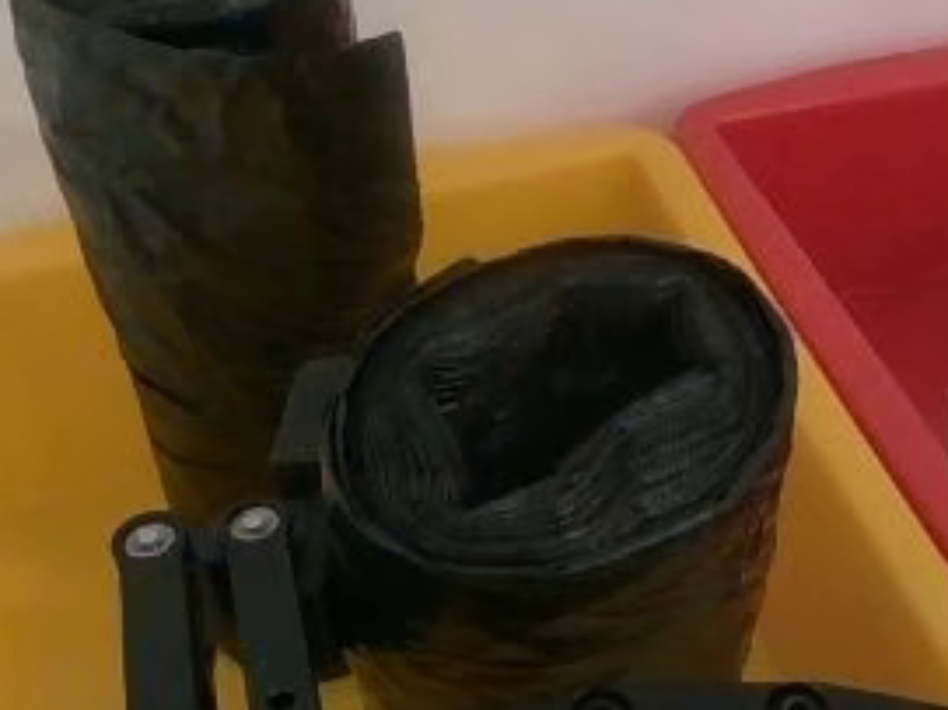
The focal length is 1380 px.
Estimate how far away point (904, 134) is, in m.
0.36
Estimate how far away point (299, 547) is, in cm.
14.0
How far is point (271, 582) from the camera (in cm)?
13.4
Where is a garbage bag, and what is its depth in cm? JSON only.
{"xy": [222, 124], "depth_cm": 18.9}
